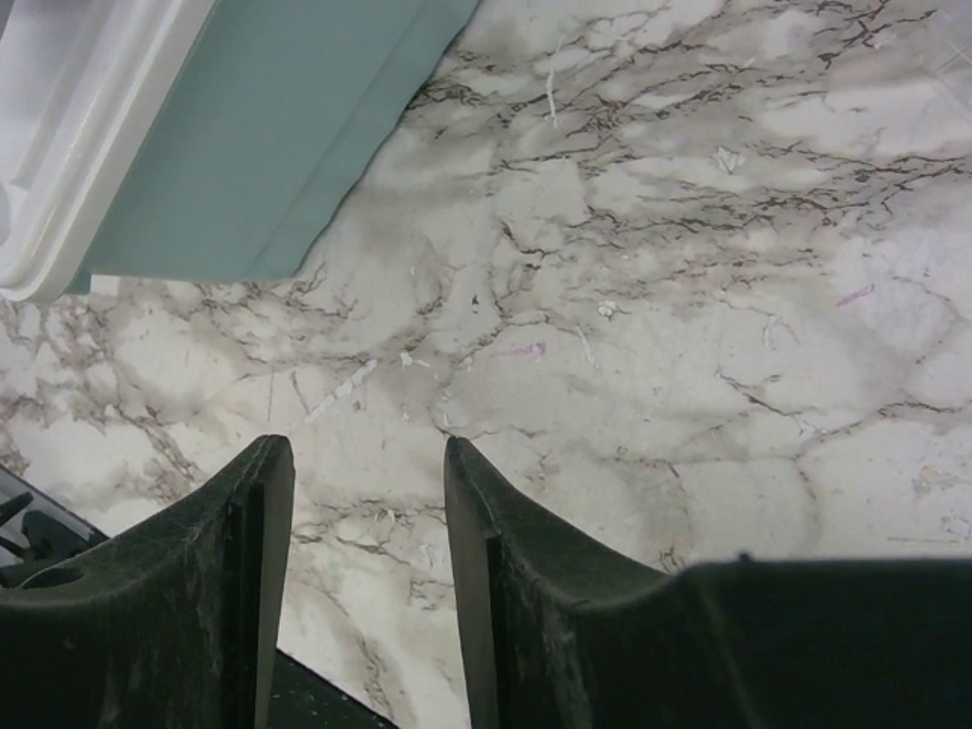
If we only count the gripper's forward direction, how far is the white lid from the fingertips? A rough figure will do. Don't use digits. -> One hundred forty-one millimetres
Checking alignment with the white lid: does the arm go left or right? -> Left
